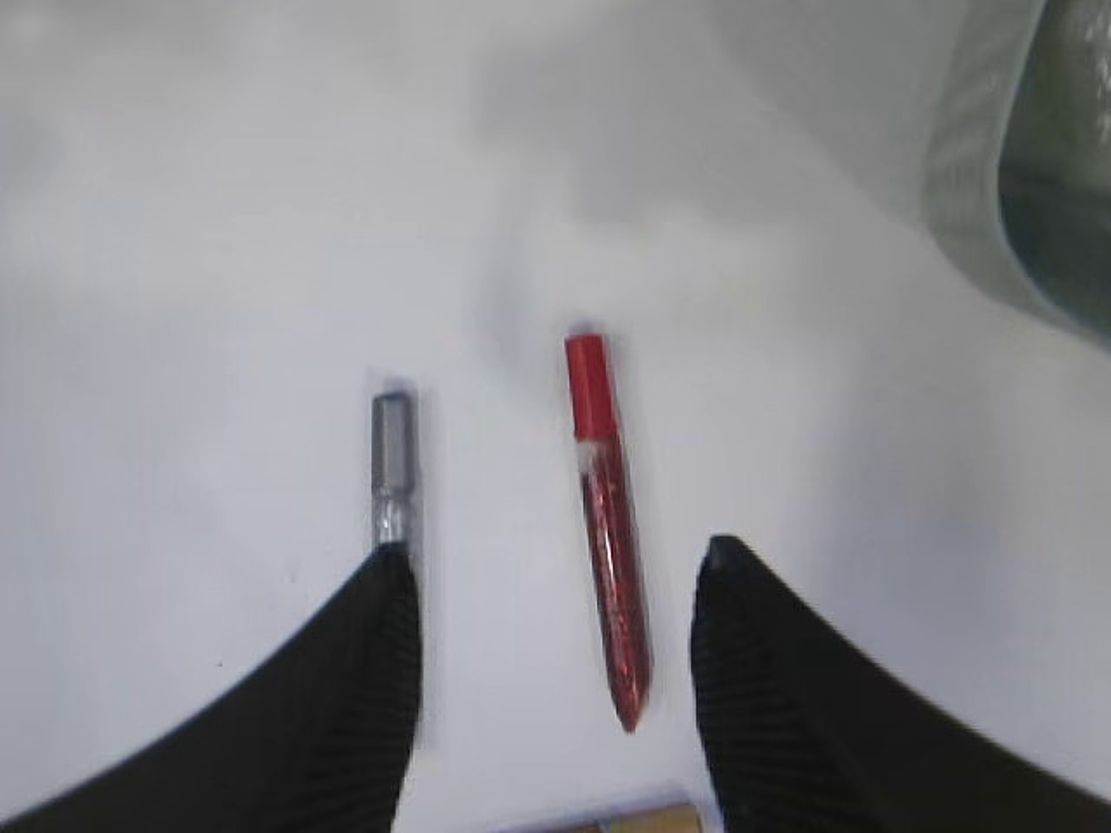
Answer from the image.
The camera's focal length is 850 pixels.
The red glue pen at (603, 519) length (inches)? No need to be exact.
approx. 5 inches
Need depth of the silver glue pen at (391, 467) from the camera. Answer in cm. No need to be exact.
approx. 27 centimetres
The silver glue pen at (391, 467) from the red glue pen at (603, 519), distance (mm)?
approx. 68 millimetres
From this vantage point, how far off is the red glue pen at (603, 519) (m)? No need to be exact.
approx. 0.26 metres
